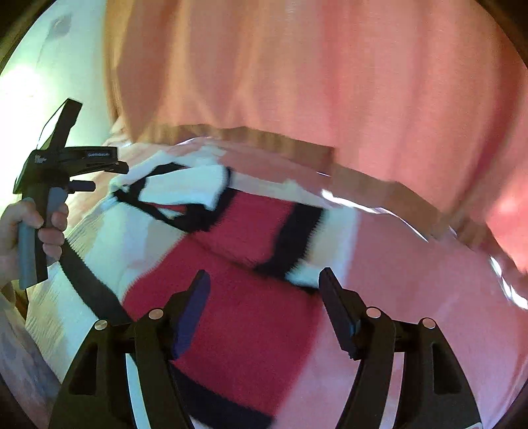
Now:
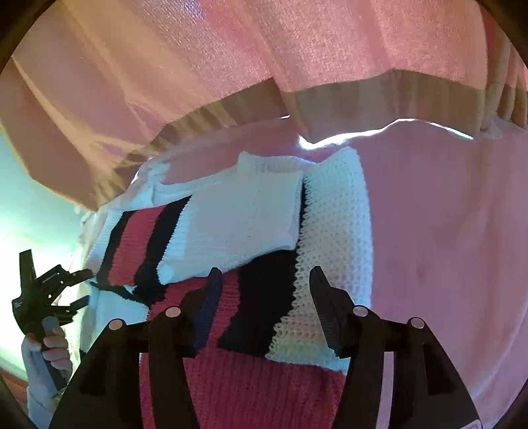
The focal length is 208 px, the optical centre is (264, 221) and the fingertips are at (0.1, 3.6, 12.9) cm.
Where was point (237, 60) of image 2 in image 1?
[322, 125]
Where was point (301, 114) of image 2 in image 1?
[335, 178]
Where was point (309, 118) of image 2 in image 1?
[339, 184]
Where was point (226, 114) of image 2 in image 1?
[290, 149]
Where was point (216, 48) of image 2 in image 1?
[318, 111]
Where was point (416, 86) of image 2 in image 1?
[405, 196]
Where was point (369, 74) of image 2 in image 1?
[384, 178]
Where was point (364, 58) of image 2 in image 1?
[386, 169]
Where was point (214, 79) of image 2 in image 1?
[302, 125]
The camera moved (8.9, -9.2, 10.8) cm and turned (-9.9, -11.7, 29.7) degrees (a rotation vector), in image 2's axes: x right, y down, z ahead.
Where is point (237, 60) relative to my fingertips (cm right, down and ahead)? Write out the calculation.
Same point in image 1: (322, 125)
Lens distortion: too large to triangulate
Depth by eye ≈ 19.6 cm
Right of the camera ≈ -3.4 cm
Down from the camera ≈ -19.6 cm
Offset = (right, down, depth) − fingertips = (-3.4, -19.6, 19.6) − (0.1, 3.6, 12.9) = (-3.5, -23.2, 6.7) cm
Would the fingertips close on that exact spot? no
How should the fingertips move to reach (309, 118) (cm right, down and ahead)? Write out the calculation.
Same point in image 1: (339, 184)
Lens distortion: noticeable, but triangulation still works here
Corrected for the turn = (339, 184) rotated by (9.9, 11.7, -29.7) degrees = (352, 91)
Disparity in x = 352 − 309 = 43 px
Pixels from centre = 352 − 264 = 88 px
Depth = (focal length × move right − pixels from centre × move ahead) / disparity = (208 × 8.9 − 88 × 10.8) / 43 = (1851.2 − 950.4) / 43 = 900.8 / 43 = 20.9 cm
Right of the camera ≈ 5.0 cm
Down from the camera ≈ -11.5 cm
Offset = (right, down, depth) − fingertips = (5.0, -11.5, 20.9) − (0.1, 3.6, 12.9) = (4.9, -15.1, 8.0) cm
Would the fingertips close on that exact spot? no
